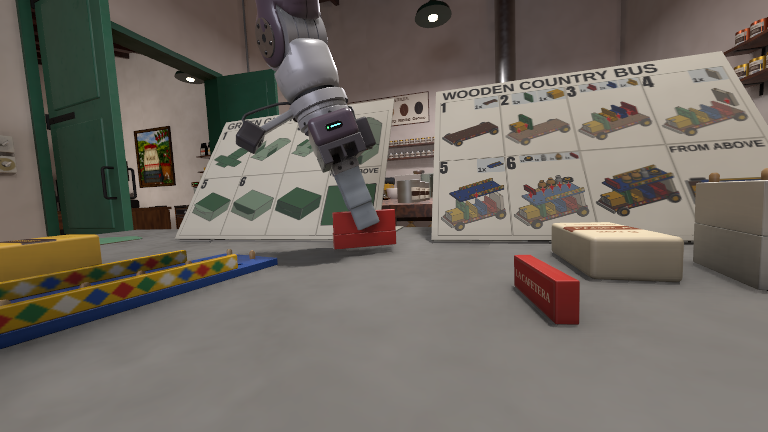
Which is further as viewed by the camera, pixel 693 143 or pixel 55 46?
pixel 55 46

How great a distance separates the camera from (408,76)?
4469 millimetres

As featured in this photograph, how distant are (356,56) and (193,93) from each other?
360.0cm

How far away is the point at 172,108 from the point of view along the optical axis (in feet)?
19.30

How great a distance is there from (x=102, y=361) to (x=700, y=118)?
25.56 inches

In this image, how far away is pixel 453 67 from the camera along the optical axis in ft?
14.01

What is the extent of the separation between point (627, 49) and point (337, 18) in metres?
4.25

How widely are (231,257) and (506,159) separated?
394mm

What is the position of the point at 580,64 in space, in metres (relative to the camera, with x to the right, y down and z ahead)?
(2.704, -2.084, 3.814)

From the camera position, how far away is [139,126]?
6188 millimetres

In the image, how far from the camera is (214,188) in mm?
580

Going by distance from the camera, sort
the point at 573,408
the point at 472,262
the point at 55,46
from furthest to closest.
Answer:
the point at 55,46 > the point at 472,262 > the point at 573,408

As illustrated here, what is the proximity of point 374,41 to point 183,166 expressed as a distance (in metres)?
4.71

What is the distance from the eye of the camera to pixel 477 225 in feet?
1.30

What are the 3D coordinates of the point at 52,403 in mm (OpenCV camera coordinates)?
(-125, 71, 104)

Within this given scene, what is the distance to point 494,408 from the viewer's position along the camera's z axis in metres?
0.09

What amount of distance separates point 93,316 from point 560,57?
5.09 meters

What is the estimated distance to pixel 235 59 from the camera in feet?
10.13

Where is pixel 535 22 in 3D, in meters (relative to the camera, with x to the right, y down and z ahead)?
(2.143, -2.737, 3.920)

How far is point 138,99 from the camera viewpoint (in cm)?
612.9

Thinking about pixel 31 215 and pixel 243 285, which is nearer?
pixel 243 285

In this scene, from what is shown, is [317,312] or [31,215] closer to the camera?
[317,312]

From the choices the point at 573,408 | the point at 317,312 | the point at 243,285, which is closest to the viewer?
the point at 573,408
